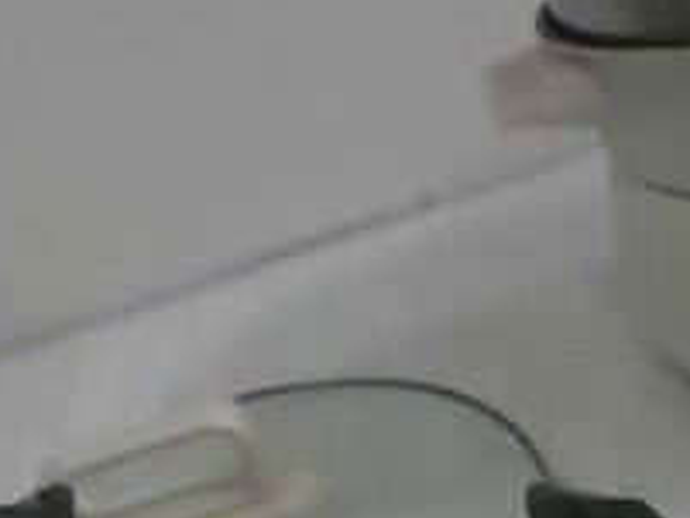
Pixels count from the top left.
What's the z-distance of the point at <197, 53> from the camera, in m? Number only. 0.722
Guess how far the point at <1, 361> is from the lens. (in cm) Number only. 74.9
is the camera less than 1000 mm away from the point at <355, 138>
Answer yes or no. Yes.
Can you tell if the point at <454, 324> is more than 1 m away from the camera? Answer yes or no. No.
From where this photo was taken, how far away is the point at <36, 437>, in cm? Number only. 61.5
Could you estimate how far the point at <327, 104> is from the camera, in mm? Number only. 740
